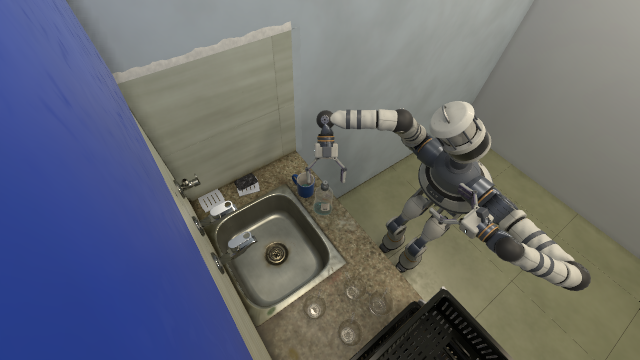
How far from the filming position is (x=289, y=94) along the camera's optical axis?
1.177 meters

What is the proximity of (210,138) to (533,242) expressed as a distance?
119.6cm

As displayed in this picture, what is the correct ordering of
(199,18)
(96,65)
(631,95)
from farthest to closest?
(631,95) → (199,18) → (96,65)

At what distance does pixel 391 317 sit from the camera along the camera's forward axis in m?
1.039

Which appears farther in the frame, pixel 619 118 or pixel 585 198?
pixel 585 198

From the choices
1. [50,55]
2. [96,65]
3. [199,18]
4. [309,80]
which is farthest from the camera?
[309,80]

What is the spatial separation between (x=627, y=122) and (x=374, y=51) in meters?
1.772

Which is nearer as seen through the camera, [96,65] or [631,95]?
[96,65]

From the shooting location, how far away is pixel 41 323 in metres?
0.068

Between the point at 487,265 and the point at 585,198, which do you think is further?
the point at 585,198

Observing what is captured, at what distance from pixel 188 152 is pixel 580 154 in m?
2.607

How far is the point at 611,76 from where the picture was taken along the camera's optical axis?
1.768 metres

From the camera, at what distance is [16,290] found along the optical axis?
0.066 m

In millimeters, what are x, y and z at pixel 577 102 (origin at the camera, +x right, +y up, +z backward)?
(1768, 532, -1969)

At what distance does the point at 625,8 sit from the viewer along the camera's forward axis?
159.5 cm

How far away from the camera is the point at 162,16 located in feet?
2.401

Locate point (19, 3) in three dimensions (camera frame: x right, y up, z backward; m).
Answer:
(-0.220, 0.129, -0.210)

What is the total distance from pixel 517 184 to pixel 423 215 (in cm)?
93.3

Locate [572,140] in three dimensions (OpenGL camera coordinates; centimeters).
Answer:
(184.7, 28.9, -209.7)

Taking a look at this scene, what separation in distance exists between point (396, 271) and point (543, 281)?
1523mm

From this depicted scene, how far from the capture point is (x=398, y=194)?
233.1 cm

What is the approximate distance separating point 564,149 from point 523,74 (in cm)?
64.6

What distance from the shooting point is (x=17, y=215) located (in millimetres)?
80
